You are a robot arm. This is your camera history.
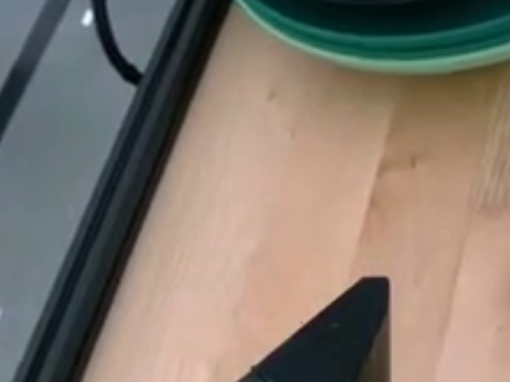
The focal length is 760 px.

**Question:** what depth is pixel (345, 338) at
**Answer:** 0.082 m

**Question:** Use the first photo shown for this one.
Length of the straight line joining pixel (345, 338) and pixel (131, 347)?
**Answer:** 0.298 m

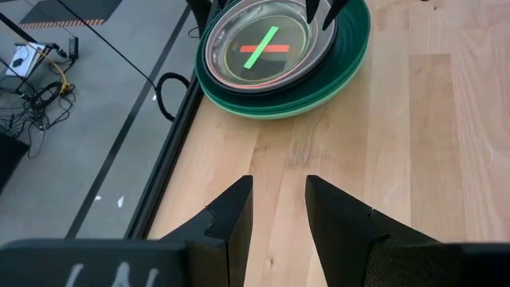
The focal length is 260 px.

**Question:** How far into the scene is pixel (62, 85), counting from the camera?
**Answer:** 2.266 m

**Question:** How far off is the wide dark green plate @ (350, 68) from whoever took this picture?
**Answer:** 0.317 m

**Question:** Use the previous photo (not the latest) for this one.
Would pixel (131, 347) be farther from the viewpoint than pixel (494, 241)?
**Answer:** yes

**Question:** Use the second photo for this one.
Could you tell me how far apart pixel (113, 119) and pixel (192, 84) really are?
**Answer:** 1.768 m

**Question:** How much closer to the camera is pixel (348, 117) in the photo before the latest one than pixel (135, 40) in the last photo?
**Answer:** 1.956 m

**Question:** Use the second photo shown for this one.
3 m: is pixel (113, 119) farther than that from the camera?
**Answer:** no

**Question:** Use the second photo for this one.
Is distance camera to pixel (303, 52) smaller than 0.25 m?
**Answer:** no

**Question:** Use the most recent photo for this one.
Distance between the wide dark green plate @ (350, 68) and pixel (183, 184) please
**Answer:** 0.271 m

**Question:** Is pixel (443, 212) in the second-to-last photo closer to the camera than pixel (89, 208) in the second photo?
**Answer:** yes

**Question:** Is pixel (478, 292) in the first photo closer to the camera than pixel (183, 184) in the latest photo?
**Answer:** yes

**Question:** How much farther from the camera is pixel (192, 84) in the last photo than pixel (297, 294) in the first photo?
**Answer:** 0.088 m

